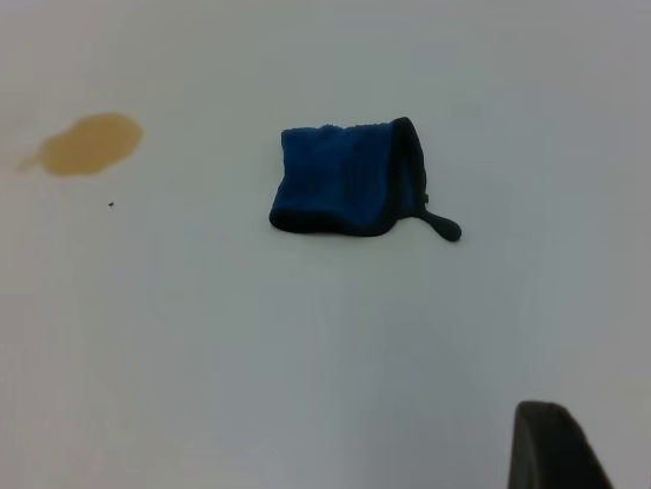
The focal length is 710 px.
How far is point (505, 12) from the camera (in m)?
0.703
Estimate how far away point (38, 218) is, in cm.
57.9
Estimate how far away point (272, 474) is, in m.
0.464
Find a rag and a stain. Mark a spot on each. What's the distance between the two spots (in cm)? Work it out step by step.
Rag: at (346, 182), depth ≈ 57.4 cm
Stain: at (85, 145), depth ≈ 62.1 cm
Difference in the image plane ≈ 22.7 cm
Depth difference = 62.1 - 57.4 = 4.7 cm
Total distance = sqrt(difference in the image plane^2 + depth difference^2) = sqrt(22.7^2 + 4.7^2) = 23.2 cm
